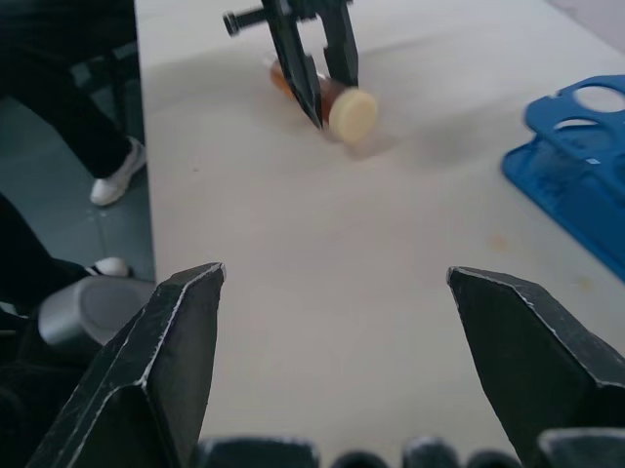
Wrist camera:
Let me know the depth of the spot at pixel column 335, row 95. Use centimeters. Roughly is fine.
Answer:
Roughly 24 centimetres.
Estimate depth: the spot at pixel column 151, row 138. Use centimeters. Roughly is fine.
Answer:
Close to 30 centimetres.
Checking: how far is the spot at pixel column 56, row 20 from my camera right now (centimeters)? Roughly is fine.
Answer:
89 centimetres.
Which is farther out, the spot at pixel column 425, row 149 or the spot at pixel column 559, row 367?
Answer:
The spot at pixel column 425, row 149 is further away.
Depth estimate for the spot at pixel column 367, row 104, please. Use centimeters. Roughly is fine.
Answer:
About 24 centimetres.
